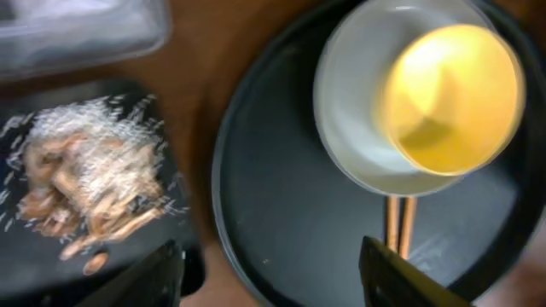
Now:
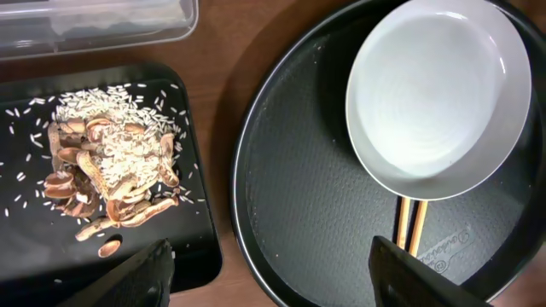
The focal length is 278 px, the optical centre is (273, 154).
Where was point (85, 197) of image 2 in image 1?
[63, 216]
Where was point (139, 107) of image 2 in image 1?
[118, 120]
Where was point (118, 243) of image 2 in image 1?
[103, 259]
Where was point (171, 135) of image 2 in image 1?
[151, 146]
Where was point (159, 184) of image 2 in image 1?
[142, 195]
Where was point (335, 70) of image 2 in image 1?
[310, 72]
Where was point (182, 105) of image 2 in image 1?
[159, 116]
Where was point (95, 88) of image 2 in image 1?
[72, 103]
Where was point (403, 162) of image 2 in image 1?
[387, 159]
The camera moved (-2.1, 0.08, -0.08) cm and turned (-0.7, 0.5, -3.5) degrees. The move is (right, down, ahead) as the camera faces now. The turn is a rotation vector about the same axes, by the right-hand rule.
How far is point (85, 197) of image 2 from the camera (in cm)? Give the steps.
Match in image 1: (63, 216)
Lens distortion: small
Without the rotation = (63, 216) rotated by (0.7, -0.5, 3.5) degrees = (56, 200)
Shift in x = 56 - 85 = -29 px
Pixels from centre = 56 - 273 = -217 px
Depth = (focal length · move right - pixels from centre · move ahead) / shift = (278 · (-2.1) - (-217) · (-0.08)) / (-29) = (-583.8 - 17.36) / (-29) = -601.16 / (-29) = 20.7 cm
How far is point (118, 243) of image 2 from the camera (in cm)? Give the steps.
Match in image 1: (103, 259)
Lens distortion: small
Without the rotation = (103, 259) rotated by (0.7, -0.5, 3.5) degrees = (94, 245)
Shift in x = 94 - 118 = -24 px
Pixels from centre = 94 - 273 = -179 px
Depth = (focal length · move right - pixels from centre · move ahead) / shift = (278 · (-2.1) - (-179) · (-0.08)) / (-24) = (-583.8 - 14.32) / (-24) = -598.12 / (-24) = 24.9 cm
